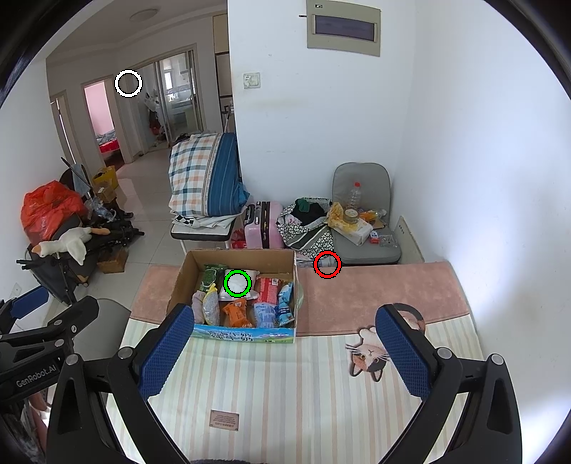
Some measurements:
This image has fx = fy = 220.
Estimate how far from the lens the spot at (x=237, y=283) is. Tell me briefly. Estimated at 0.628 m.
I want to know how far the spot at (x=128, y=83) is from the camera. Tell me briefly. Depth: 2.662 m.
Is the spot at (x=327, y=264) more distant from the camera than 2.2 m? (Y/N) N
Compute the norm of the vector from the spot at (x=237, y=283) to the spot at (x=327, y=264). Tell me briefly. The distance is about 0.749 m.
